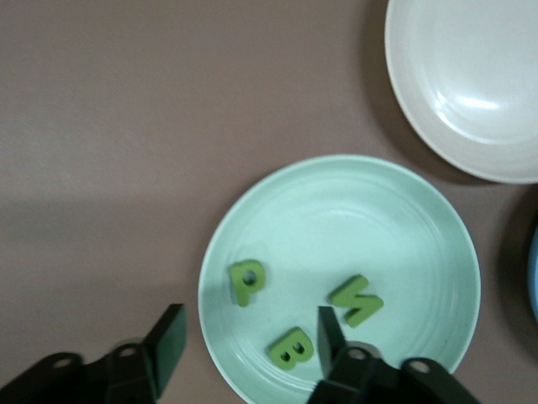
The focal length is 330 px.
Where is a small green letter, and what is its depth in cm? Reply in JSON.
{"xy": [292, 348], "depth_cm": 23.6}
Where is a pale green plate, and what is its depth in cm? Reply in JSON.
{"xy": [329, 219], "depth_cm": 23.5}
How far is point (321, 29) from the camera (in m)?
0.23
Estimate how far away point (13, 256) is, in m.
0.24
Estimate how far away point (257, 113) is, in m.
0.23
